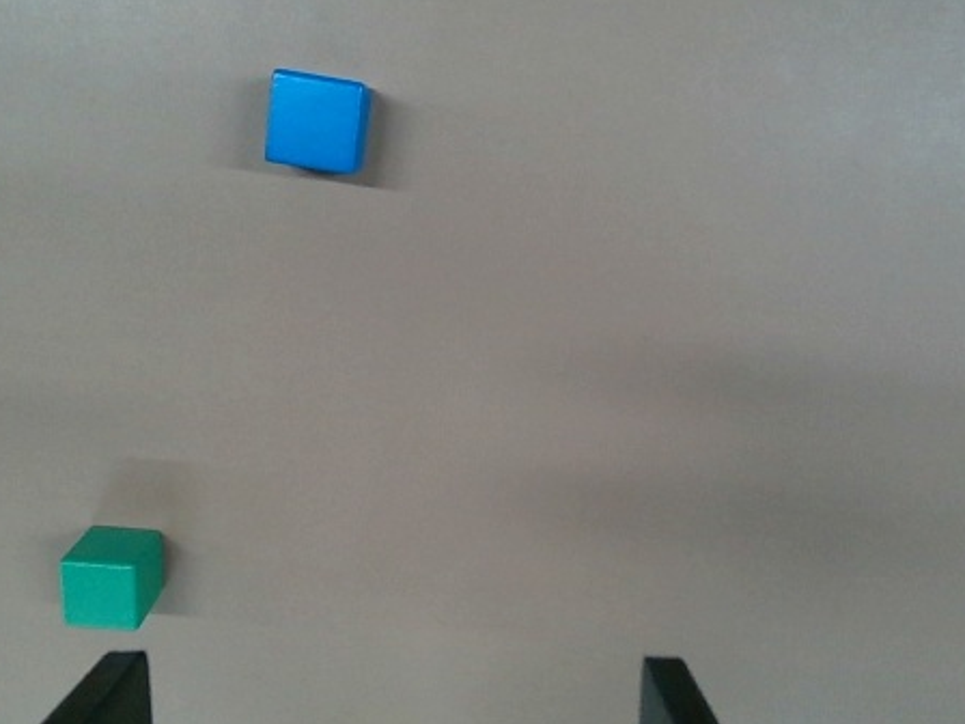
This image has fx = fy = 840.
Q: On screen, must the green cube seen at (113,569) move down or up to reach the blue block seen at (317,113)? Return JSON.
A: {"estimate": "up"}
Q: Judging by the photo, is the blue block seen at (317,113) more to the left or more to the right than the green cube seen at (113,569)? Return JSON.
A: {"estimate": "right"}
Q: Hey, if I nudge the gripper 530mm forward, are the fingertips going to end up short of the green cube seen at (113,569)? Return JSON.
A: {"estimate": false}
